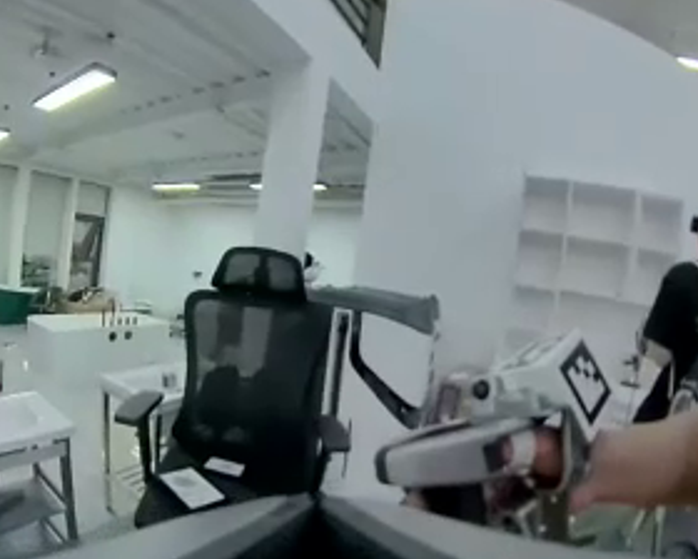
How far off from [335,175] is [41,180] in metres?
4.426

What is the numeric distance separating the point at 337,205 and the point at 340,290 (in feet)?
12.618

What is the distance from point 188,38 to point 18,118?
280.9 cm

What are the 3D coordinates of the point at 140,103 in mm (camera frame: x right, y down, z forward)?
(-1967, -1750, 3159)

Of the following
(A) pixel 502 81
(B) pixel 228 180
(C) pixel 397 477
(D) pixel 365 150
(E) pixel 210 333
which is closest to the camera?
(C) pixel 397 477

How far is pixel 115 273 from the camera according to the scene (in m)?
5.033

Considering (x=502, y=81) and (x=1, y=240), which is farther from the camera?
(x=1, y=240)

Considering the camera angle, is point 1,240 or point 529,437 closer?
point 529,437

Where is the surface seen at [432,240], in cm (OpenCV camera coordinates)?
(56.1, -26.1, 252.3)

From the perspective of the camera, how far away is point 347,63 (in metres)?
2.333

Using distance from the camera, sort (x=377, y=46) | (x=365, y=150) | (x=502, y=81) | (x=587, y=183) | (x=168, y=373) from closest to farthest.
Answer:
(x=168, y=373)
(x=587, y=183)
(x=502, y=81)
(x=377, y=46)
(x=365, y=150)

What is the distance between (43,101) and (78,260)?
3458 mm

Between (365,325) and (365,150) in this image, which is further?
(365,150)

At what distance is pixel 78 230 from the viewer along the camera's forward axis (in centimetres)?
487.3

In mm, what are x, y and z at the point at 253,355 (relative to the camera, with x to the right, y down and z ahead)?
(-341, 272, 1293)

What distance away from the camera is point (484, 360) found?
2.269 metres

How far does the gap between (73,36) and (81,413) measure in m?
2.776

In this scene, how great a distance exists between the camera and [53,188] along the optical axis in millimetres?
4703

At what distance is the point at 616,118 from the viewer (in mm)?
2071

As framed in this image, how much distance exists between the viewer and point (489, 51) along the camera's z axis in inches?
95.40

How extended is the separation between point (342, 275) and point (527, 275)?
10.167 feet

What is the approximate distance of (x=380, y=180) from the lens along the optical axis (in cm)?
274.7

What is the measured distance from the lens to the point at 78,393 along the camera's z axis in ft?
8.755
